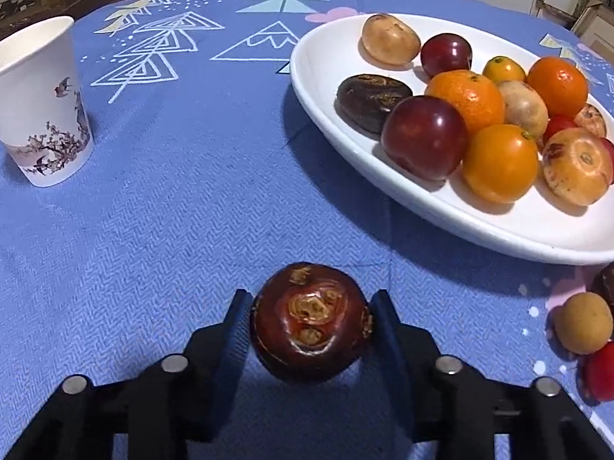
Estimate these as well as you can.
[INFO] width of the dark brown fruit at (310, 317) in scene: 4 centimetres
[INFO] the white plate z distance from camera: 15 centimetres
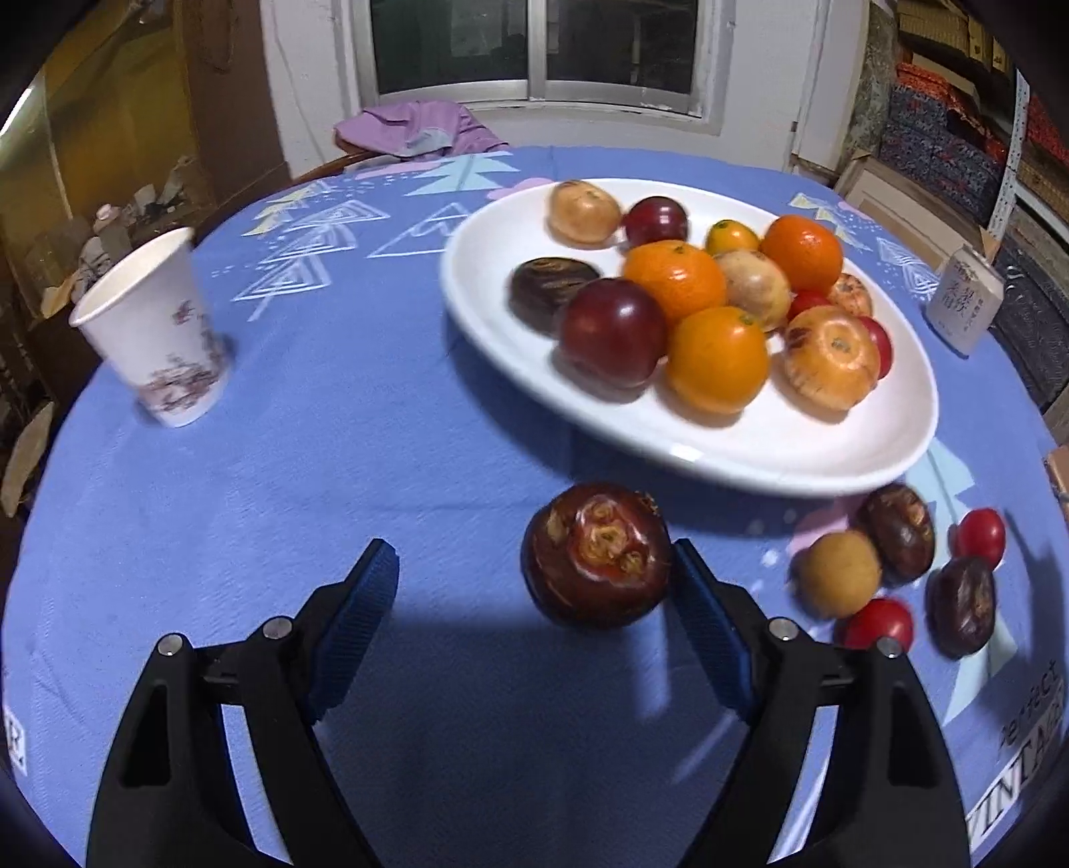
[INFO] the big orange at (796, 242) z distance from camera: 15 centimetres
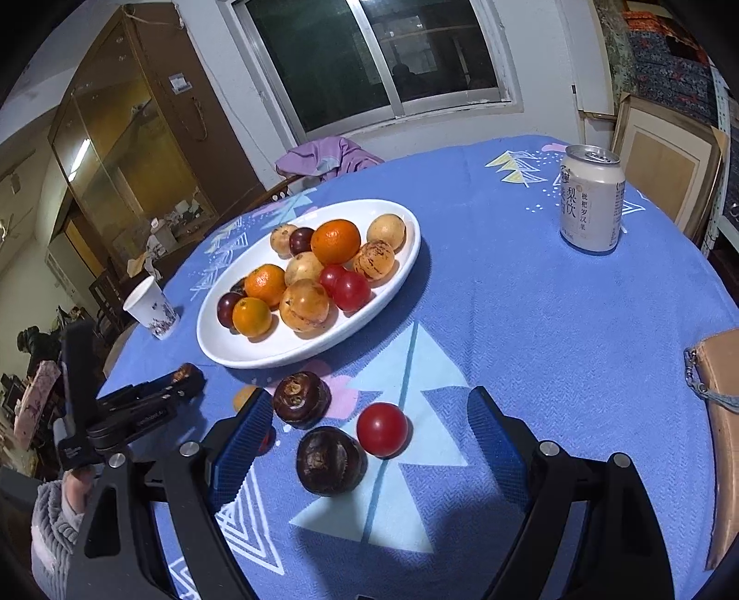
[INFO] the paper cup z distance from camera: 32 centimetres
